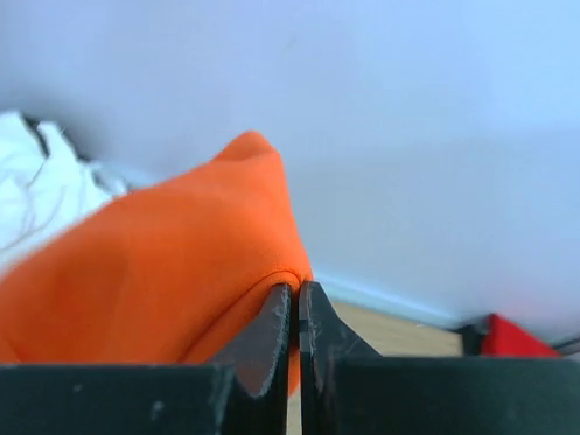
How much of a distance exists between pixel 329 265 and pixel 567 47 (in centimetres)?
46.2

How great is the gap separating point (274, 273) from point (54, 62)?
453 millimetres

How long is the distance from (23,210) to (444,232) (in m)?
0.533

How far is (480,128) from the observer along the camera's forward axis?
0.502 m

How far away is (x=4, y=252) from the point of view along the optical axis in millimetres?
458

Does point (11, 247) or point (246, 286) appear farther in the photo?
point (11, 247)

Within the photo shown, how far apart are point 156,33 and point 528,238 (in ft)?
1.843

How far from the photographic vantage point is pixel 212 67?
47.0 centimetres

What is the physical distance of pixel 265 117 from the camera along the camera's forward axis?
1.693ft

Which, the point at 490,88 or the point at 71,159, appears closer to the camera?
the point at 490,88

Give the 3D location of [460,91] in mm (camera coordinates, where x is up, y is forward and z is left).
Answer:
(129, 466, -175)

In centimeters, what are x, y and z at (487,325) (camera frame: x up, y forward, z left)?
(-21.1, 86.7, -38.4)

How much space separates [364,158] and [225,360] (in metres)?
0.492

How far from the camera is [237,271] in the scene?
0.470ft

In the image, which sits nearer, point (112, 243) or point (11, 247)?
point (112, 243)

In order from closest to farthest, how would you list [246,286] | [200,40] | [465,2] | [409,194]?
[246,286] → [465,2] → [200,40] → [409,194]

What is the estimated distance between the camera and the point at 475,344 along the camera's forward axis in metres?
0.848

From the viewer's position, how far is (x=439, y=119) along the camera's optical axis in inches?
19.57

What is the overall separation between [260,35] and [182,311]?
353 millimetres

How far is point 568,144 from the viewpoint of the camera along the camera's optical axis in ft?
1.661

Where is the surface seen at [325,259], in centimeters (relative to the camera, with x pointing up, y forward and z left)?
(-6.9, 74.6, -5.8)

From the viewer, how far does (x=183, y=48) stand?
45.6 cm

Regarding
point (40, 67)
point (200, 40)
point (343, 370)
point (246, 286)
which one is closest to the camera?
point (343, 370)
